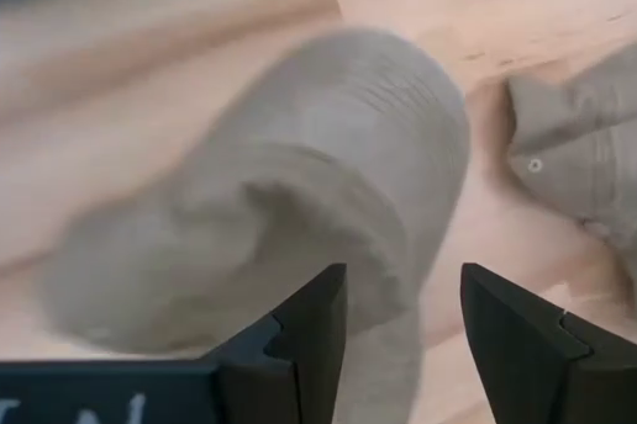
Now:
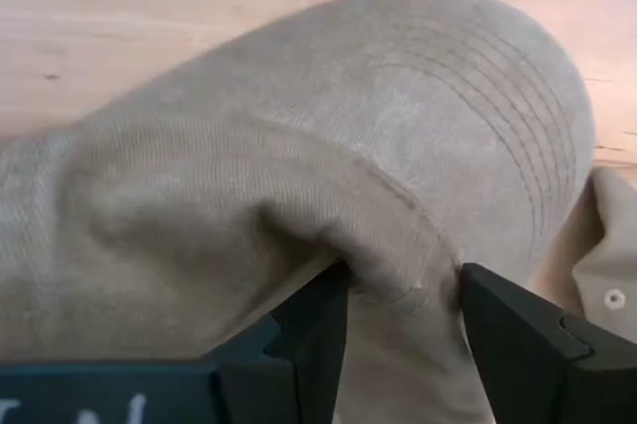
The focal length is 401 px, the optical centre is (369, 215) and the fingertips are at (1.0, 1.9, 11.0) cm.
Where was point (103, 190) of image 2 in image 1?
[187, 200]
